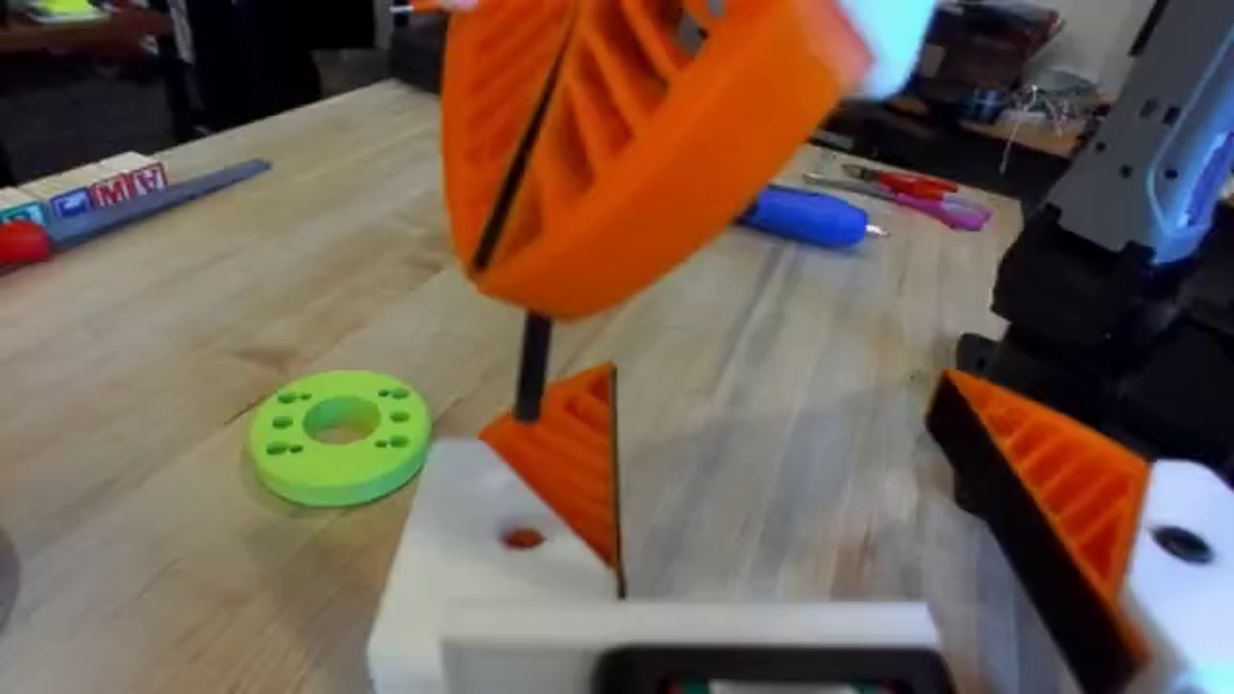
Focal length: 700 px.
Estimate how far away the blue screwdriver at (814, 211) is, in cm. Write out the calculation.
True size ~ 4.7 cm
Edge pixels: (807, 243), (819, 192)
Apparent size = sqrt((819 - 807)**2 + (243 - 192)**2) = 52 px
Distance = focal length * true size / apparent size = 700 * 4.7 / 52 = 63.3 cm
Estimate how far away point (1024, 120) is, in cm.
170.6
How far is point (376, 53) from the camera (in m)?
2.24
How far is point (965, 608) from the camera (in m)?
0.35
